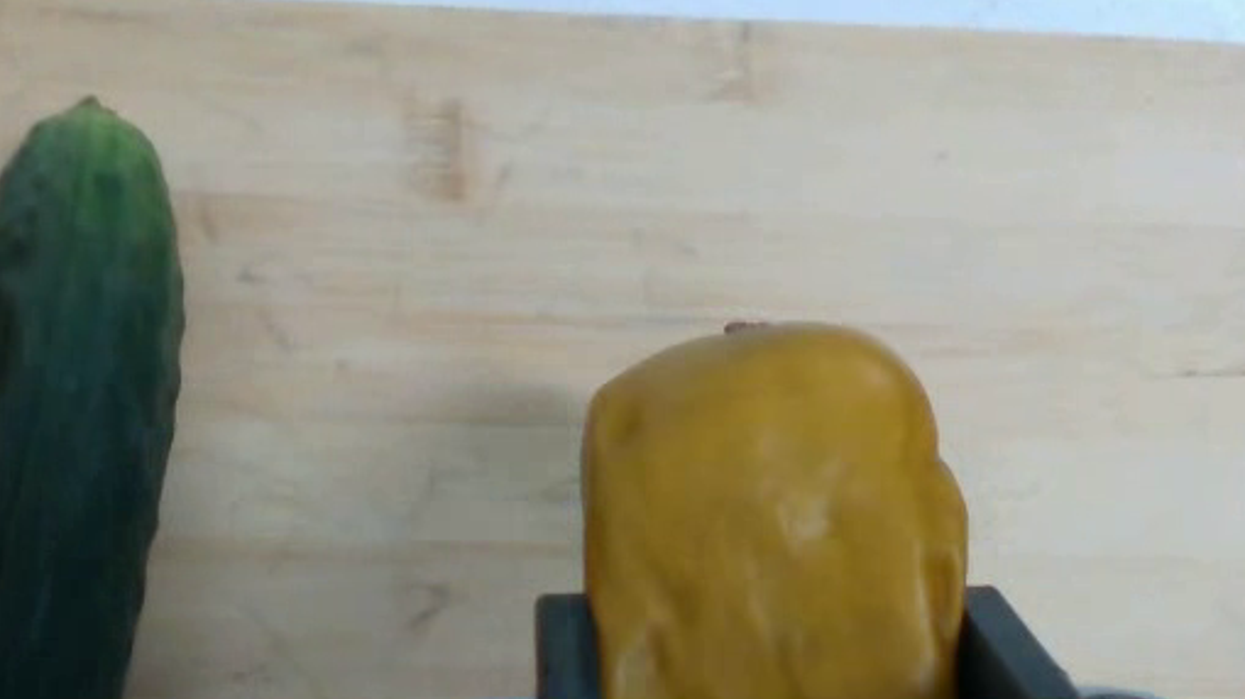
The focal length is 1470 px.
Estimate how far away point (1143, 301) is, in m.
0.318
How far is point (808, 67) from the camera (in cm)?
32.6
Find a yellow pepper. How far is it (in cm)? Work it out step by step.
Pixel: (779, 575)
Opposite edges: (592, 614), (962, 606)
Span in pixels = sqrt((962 - 592)^2 + (614 - 606)^2) = 370 px
Physical span: about 4.5 cm
Depth = focal length * physical span / span in pixels = 1470 * 4.5 / 370 = 17.9 cm
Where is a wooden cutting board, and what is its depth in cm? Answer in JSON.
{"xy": [478, 230], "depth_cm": 30.9}
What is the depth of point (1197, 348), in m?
0.317
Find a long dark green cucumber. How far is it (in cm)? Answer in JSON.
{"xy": [18, 624], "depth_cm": 25.0}
